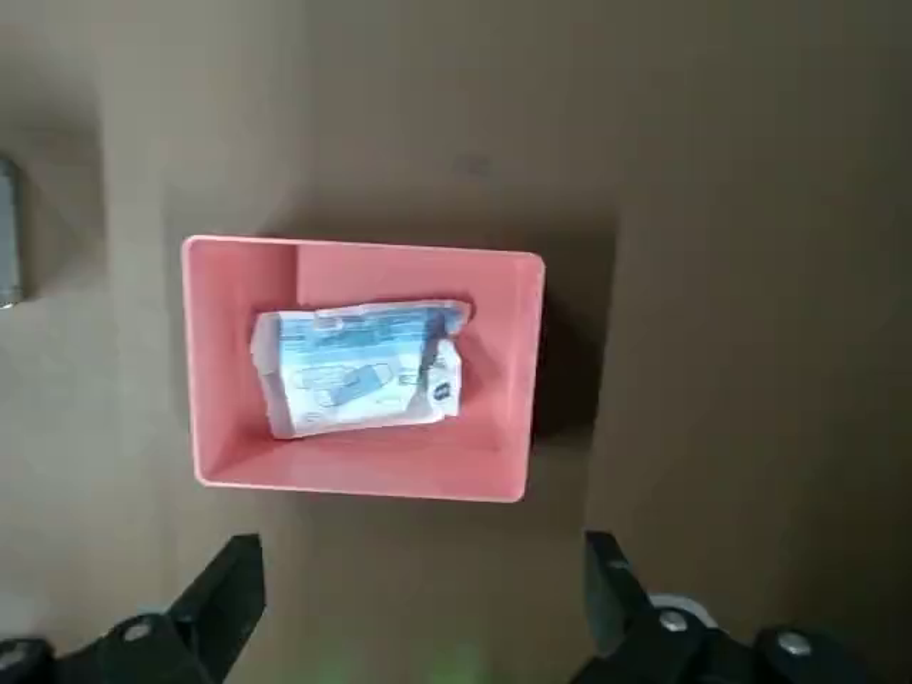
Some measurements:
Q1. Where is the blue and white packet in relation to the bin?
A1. Inside the pink bin

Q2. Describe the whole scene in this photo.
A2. A pink rectangular bin sits on a plain brown surface with a blue and white plastic packet inside it. Two black gripper fingers reach in from the bottom corners. Part of a grey object shows at the left edge.

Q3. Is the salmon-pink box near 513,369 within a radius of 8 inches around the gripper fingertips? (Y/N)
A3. N

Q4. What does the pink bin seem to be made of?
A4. It seems to be made of plastic.

